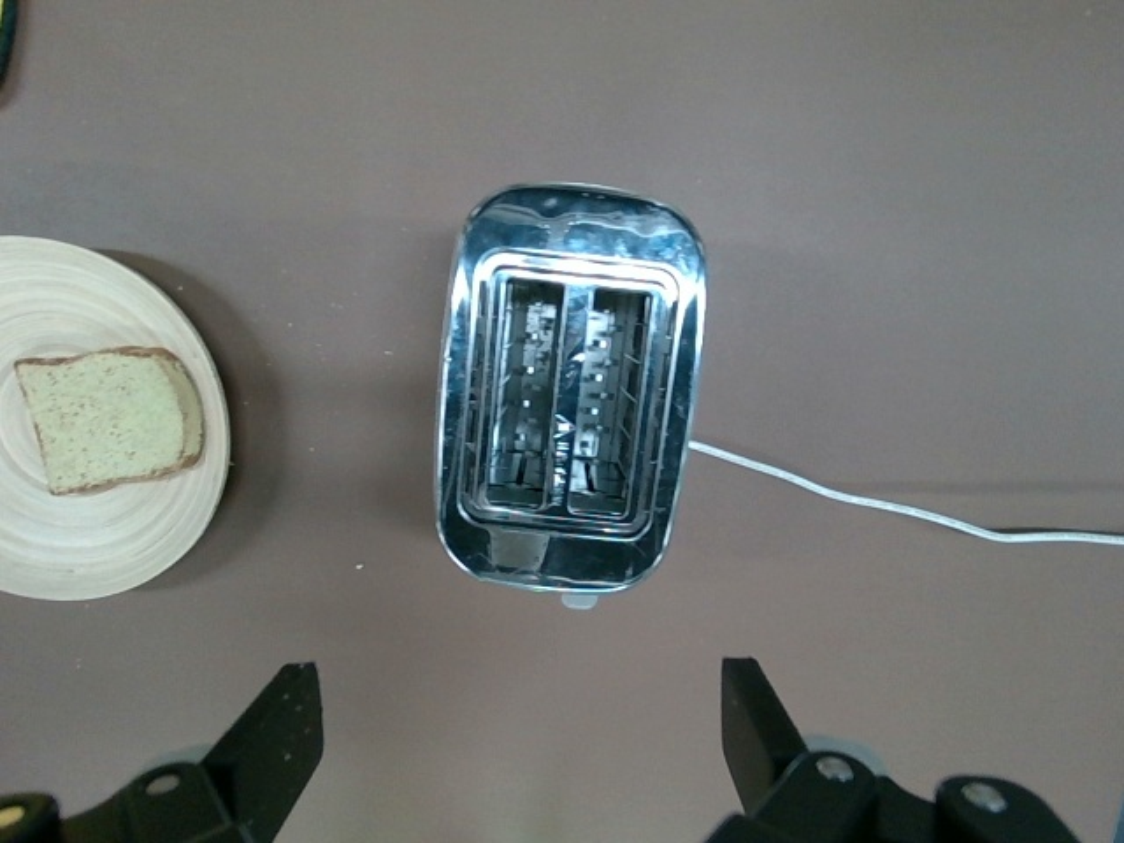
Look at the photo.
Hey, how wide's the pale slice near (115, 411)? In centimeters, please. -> Around 14.2 cm.
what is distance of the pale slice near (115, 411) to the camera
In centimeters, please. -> Around 55.5 cm.
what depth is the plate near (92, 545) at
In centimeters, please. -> Around 58.2 cm.
